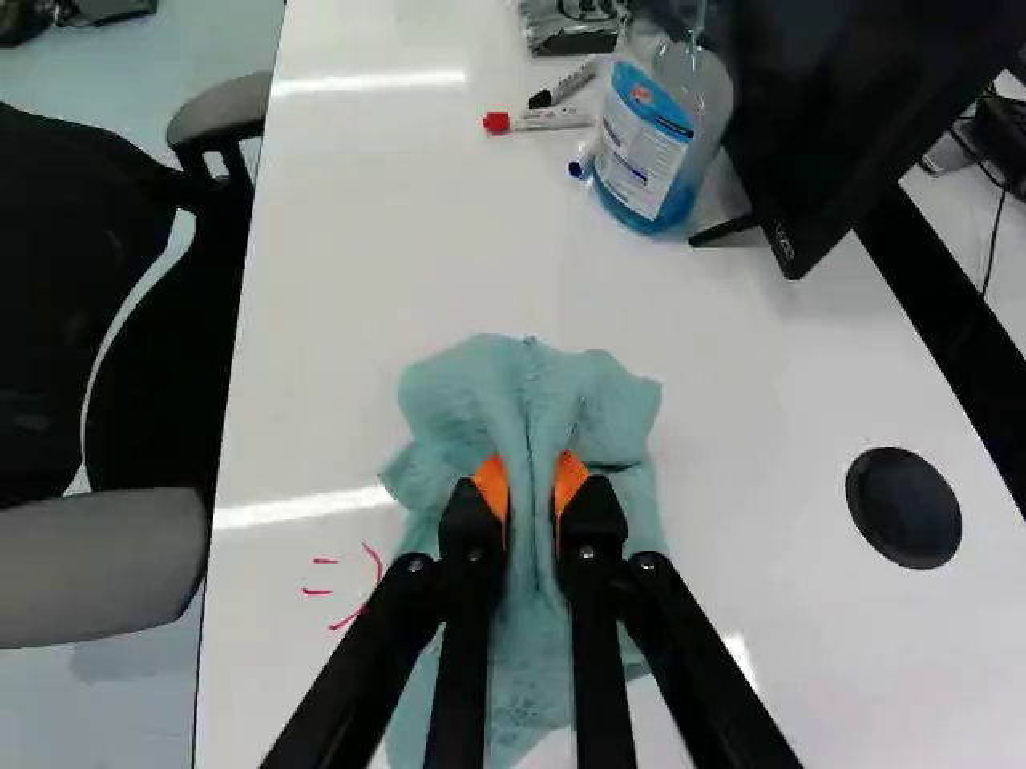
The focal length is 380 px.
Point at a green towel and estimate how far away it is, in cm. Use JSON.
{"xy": [504, 412], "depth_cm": 14.9}
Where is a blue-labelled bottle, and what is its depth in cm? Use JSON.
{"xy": [667, 104], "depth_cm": 28.1}
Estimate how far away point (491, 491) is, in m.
0.14
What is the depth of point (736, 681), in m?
0.09
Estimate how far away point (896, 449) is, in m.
0.30
